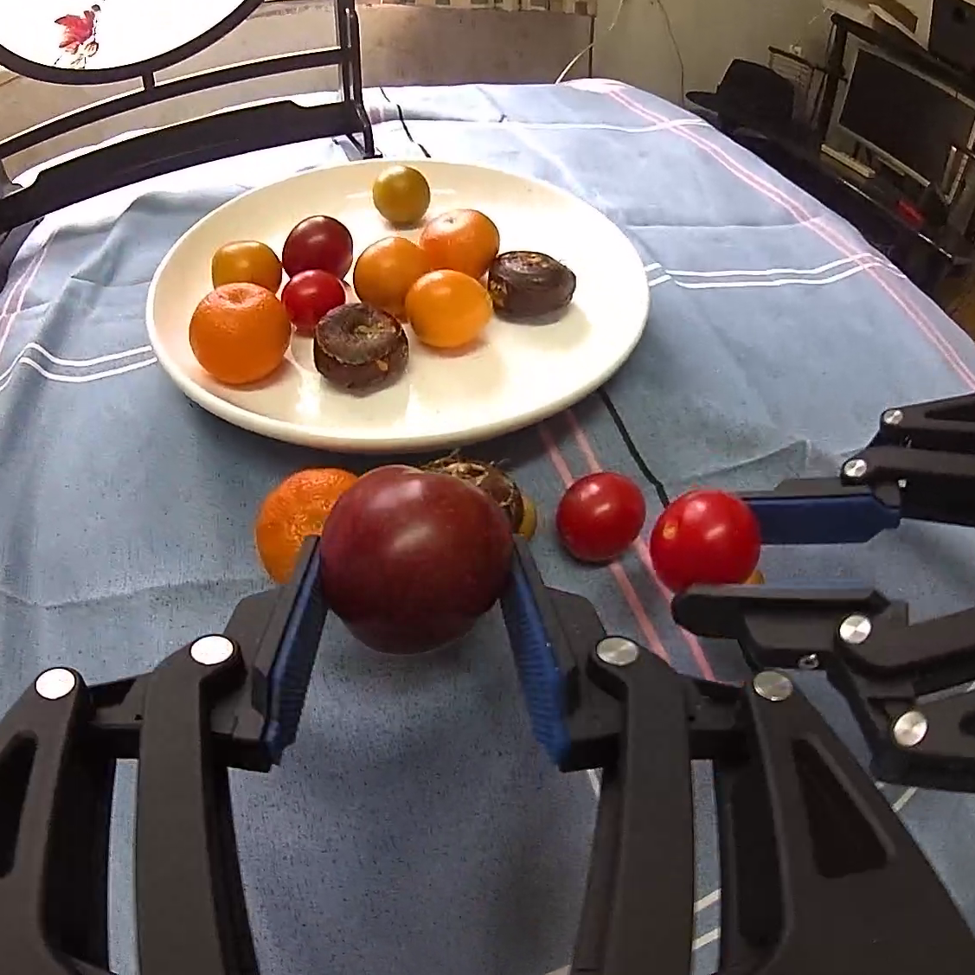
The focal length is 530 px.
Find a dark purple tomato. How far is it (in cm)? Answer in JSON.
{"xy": [413, 556], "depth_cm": 9.4}
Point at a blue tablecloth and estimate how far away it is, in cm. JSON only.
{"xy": [15, 457], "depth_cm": 20.0}
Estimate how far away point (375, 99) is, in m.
0.553
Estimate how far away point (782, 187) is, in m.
0.397
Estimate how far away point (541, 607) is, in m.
0.091
